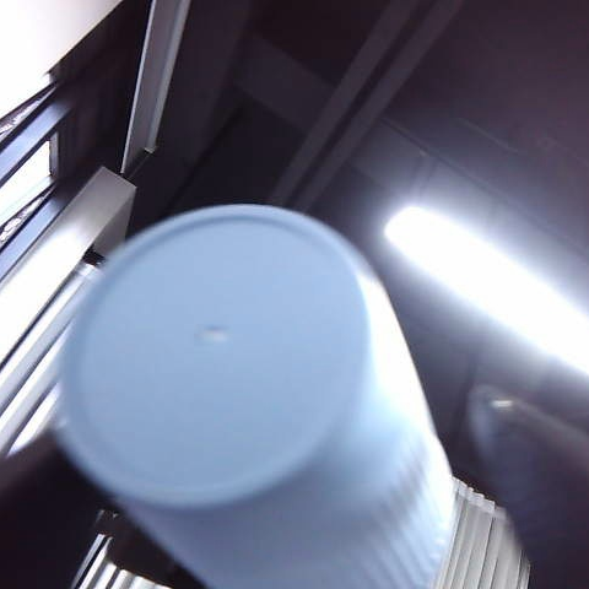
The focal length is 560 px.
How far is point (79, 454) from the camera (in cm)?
8.2
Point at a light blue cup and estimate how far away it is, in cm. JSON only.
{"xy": [244, 404], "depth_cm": 8.2}
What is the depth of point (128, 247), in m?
0.096
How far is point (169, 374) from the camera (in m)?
0.085
